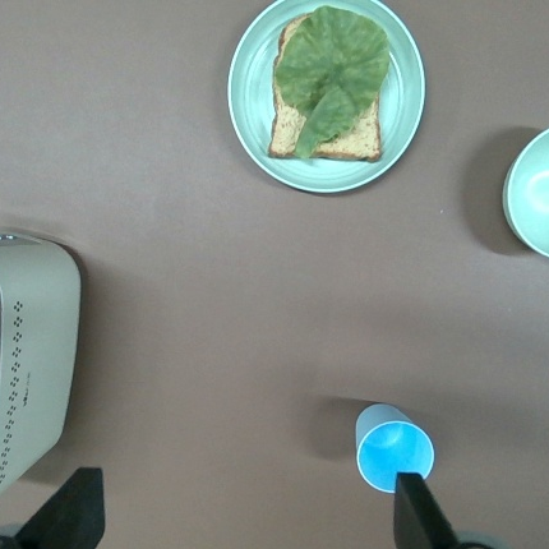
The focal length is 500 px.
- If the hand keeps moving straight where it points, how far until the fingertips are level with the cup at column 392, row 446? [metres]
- Close to 0.385 metres.
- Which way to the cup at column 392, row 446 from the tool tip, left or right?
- The cup at column 392, row 446? right.
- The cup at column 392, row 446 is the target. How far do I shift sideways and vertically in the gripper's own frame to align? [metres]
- Move the gripper 0.136 metres right and 0.124 metres down.
